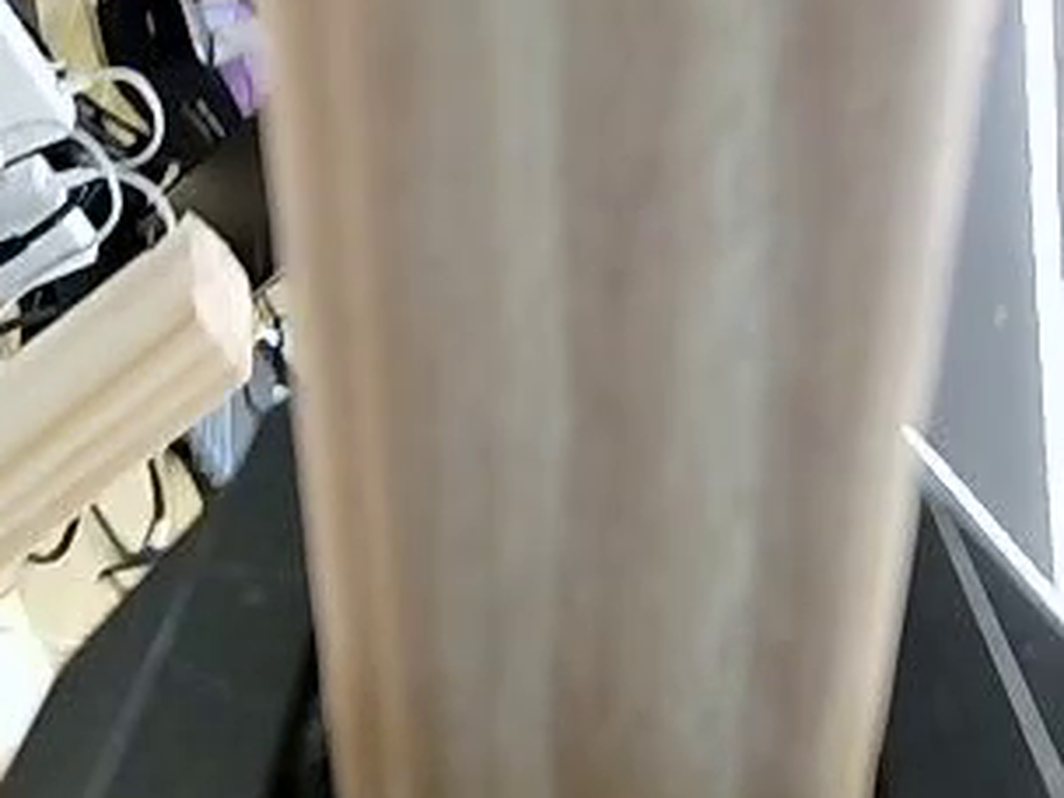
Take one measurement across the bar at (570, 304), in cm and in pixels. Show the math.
Physical size: about 3.3 cm
Endpoints: (295, 304), (939, 304)
Size in pixels = 939 - 295 = 644 px
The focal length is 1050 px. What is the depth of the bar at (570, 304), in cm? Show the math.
Depth = focal length * physical size / size in pixels = 1050 * 3.3 / 644 = 5.4 cm
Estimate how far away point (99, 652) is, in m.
0.061
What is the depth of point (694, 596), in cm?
5.5
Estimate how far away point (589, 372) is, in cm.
5.2
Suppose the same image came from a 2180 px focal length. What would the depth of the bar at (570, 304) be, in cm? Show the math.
Depth = focal length * physical size / size in pixels = 2180 * 3.3 / 644 = 11.2 cm
